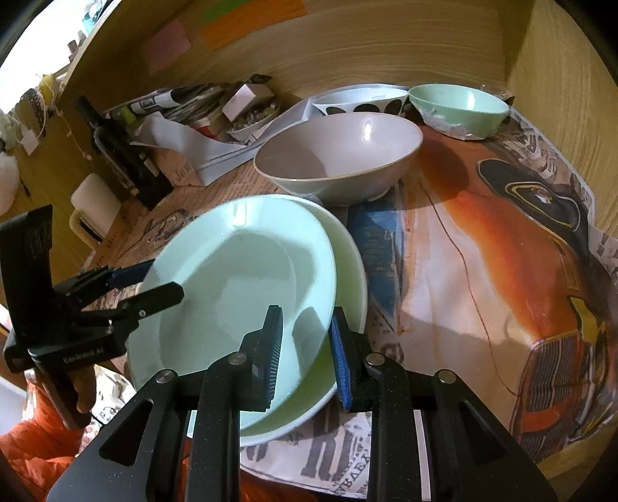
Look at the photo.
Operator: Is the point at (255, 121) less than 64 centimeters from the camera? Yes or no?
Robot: Yes
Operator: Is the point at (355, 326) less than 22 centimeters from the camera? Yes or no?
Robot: Yes
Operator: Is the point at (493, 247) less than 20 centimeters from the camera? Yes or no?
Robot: Yes
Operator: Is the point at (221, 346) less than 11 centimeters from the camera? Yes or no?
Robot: No
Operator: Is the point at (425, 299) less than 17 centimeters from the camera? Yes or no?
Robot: Yes
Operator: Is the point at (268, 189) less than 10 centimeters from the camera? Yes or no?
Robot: No
